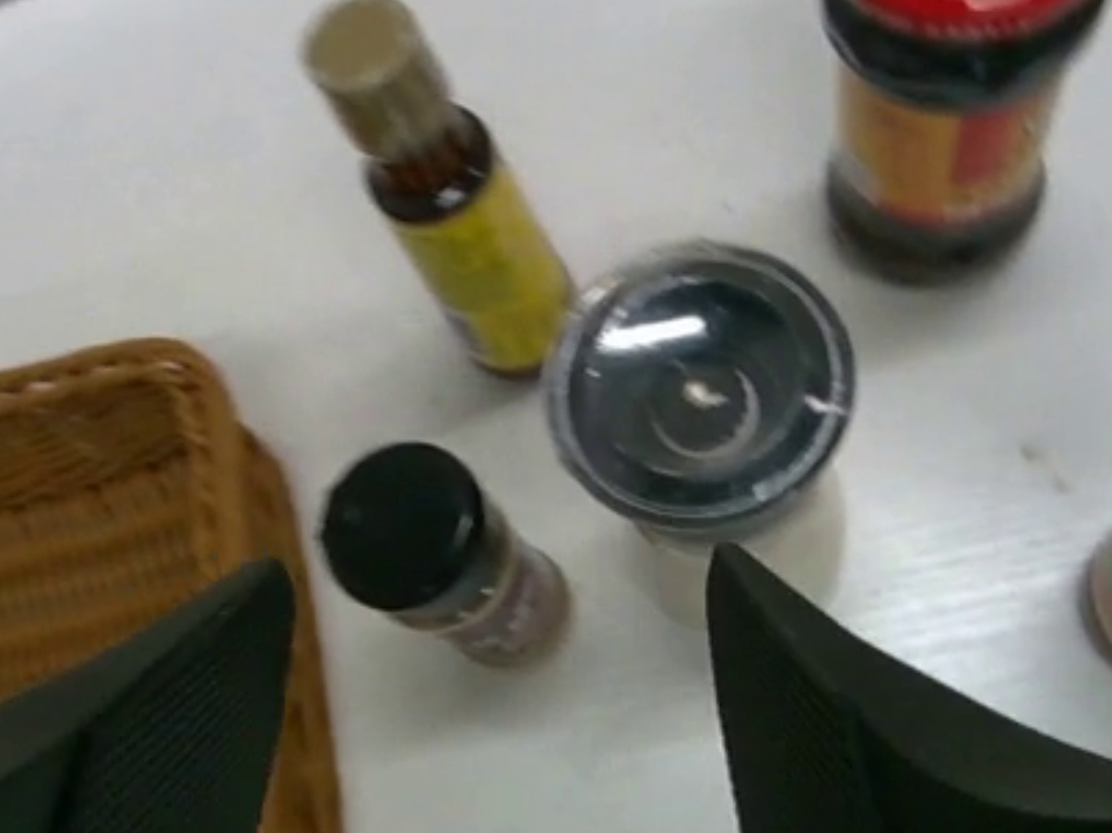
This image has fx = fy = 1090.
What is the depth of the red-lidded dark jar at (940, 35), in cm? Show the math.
True size: about 5.8 cm
Opposite edges: (828, 35), (1088, 35)
Apparent size = 1088 - 828 = 260 px
Distance from the camera = focal length * true size / apparent size = 1090 * 5.8 / 260 = 24.3 cm
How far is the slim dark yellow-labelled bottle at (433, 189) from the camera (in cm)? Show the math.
True size: about 3.3 cm
Opposite edges: (389, 215), (497, 153)
Apparent size = sqrt((497 - 389)^2 + (215 - 153)^2) = 125 px
Distance from the camera = focal length * true size / apparent size = 1090 * 3.3 / 125 = 28.8 cm
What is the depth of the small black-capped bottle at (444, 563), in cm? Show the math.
True size: about 3.4 cm
Opposite edges: (390, 615), (499, 513)
Apparent size = sqrt((499 - 390)^2 + (615 - 513)^2) = 149 px
Distance from the camera = focal length * true size / apparent size = 1090 * 3.4 / 149 = 24.9 cm
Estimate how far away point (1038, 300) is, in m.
0.341
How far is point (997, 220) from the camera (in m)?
0.314
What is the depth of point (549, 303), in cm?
33.8
